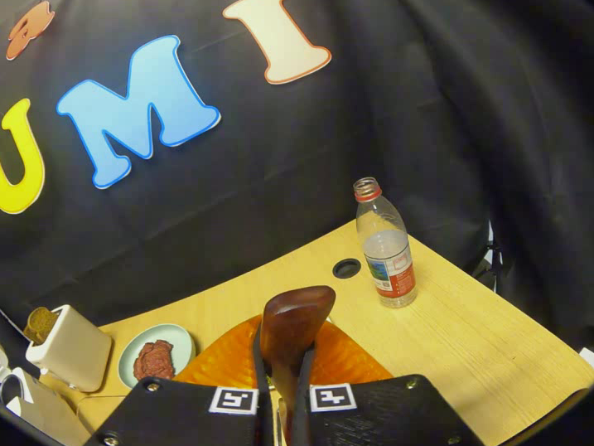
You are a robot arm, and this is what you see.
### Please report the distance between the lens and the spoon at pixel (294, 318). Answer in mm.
Its depth is about 92 millimeters.

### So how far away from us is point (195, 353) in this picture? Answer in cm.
The depth is 39 centimeters.

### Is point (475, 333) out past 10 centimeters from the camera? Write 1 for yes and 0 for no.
1

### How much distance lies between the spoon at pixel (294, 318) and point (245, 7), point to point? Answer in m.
It comes to 0.68 meters.

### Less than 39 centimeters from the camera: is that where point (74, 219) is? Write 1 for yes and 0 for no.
0

